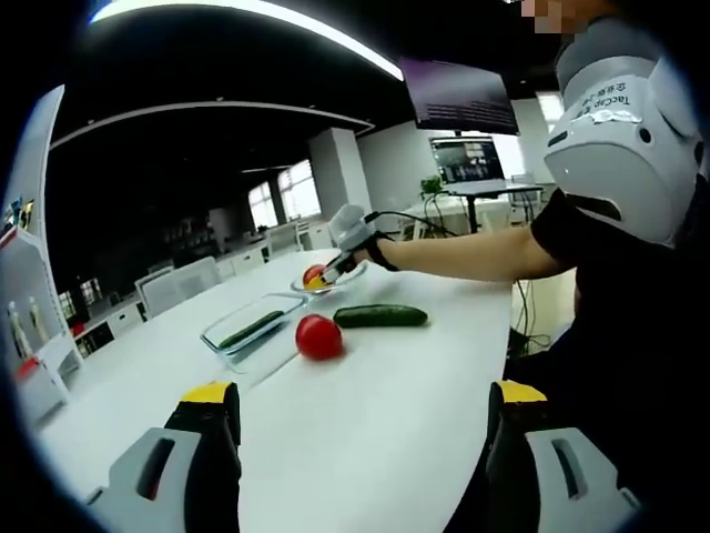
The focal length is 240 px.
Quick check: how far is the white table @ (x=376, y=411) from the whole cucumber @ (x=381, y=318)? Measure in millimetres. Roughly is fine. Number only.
169
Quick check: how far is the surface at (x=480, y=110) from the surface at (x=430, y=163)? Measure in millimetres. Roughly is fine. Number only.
3733
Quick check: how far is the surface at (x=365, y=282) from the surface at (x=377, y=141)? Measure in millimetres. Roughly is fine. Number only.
4848
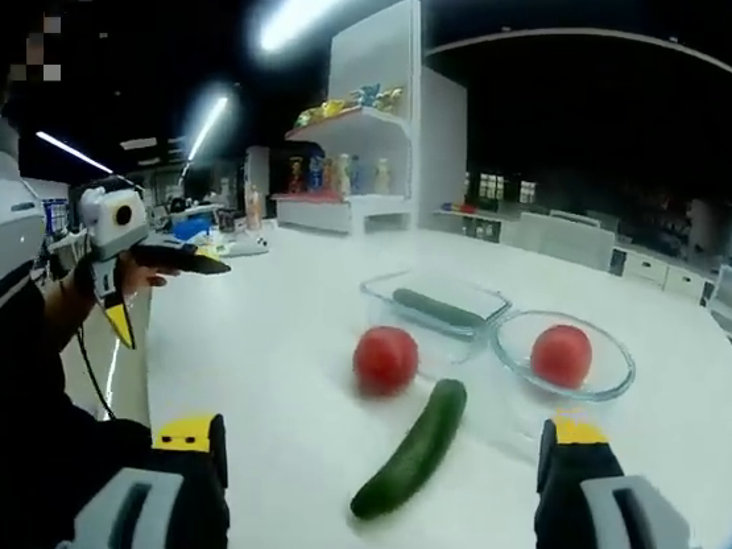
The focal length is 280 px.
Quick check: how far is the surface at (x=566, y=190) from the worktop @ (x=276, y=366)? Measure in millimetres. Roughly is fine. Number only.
3841
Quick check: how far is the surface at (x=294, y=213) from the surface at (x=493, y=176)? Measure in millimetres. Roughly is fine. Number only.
3202
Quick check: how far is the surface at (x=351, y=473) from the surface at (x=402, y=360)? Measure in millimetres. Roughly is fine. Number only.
118
